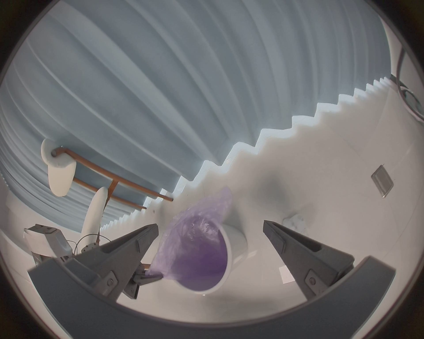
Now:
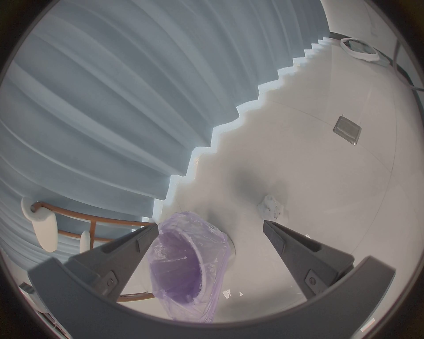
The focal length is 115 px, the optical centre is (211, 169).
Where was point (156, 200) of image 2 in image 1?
[181, 178]
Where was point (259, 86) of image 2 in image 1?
[318, 104]
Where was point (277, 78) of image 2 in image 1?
[336, 102]
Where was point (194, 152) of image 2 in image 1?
[235, 146]
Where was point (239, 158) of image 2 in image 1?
[279, 168]
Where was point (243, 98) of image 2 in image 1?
[301, 110]
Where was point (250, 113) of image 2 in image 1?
[301, 128]
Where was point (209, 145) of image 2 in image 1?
[253, 145]
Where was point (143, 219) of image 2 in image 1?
[162, 191]
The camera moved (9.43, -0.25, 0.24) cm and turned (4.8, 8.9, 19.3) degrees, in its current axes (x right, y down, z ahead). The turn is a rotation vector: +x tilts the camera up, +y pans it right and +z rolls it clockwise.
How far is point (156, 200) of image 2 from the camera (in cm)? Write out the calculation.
Match in image 1: (181, 178)
Lens distortion: too large to triangulate
Depth by eye ≈ 68.2 cm
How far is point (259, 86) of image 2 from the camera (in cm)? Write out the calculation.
Match in image 1: (318, 104)
Lens distortion: too large to triangulate
Depth by eye ≈ 62.4 cm
